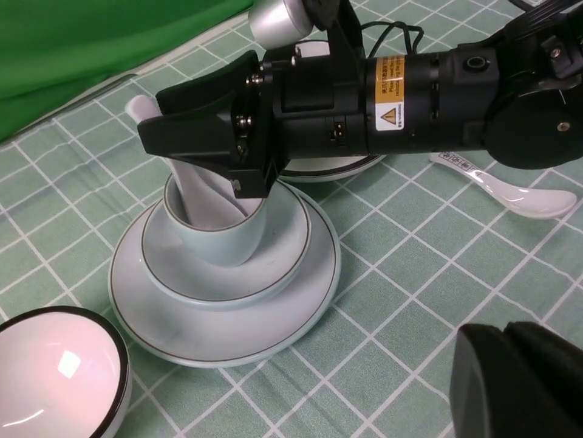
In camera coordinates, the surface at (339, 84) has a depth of 12 in.
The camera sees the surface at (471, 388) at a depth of 4 in.
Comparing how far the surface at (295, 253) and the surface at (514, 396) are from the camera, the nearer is the surface at (514, 396).
